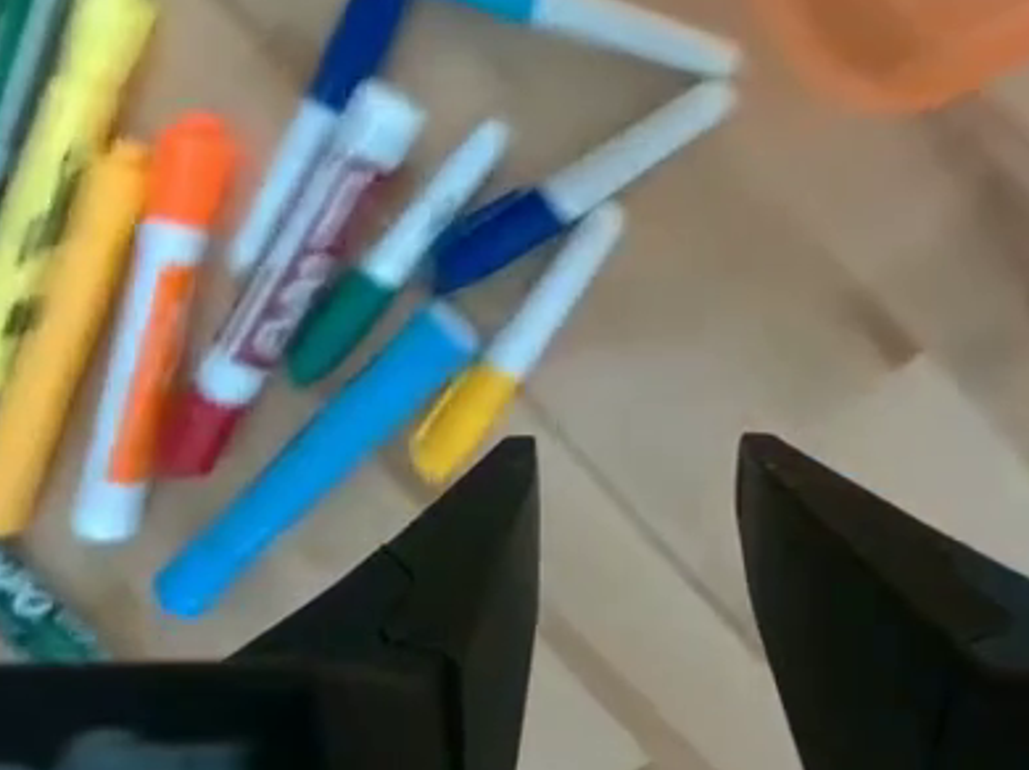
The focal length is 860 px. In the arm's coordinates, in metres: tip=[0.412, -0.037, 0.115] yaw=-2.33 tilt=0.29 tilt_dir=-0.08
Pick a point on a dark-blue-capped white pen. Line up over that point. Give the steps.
Dark-blue-capped white pen: pixel (584, 180)
Spot straight below the gripper: (699, 348)
Offset right in the picture ≈ -0.029 m
Offset up in the picture ≈ 0.043 m
Picture right, in the arm's axes = (cos(yaw), sin(yaw)) = (cos(-2.33), sin(-2.33)) = (-0.688, -0.725)
Picture up, in the arm's axes = (-sin(yaw), cos(yaw)) = (0.725, -0.688)
Move = offset right × picture right + offset up × picture up = -0.029 × (-0.688, -0.725) + 0.043 × (0.725, -0.688) = (0.051, -0.009) m
New position = tip + move = (0.412, -0.037) + (0.051, -0.009) = (0.463, -0.046) m
Distance to move = √(0.051² + (-0.009)²) = 0.052 m
Lined up already (within 0.02 m)? 0.052 ≥ 0.02, so no
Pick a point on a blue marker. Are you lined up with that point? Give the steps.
Blue marker: pixel (310, 499)
Spot straight below the gripper: (699, 348)
Offset right in the picture ≈ -0.102 m
Offset up in the picture ≈ -0.042 m
Picture right, in the arm's axes = (cos(yaw), sin(yaw)) = (cos(-2.33), sin(-2.33)) = (-0.688, -0.725)
Picture up, in the arm's axes = (-sin(yaw), cos(yaw)) = (0.725, -0.688)
Move = offset right × picture right + offset up × picture up = -0.102 × (-0.688, -0.725) + (-0.042) × (0.725, -0.688) = (0.040, 0.103) m
New position = tip + move = (0.412, -0.037) + (0.040, 0.103) = (0.452, 0.066) m
Distance to move = √(0.040² + 0.103²) = 0.110 m
Lined up (within 0.02 m)? 0.110 ≥ 0.02, so no
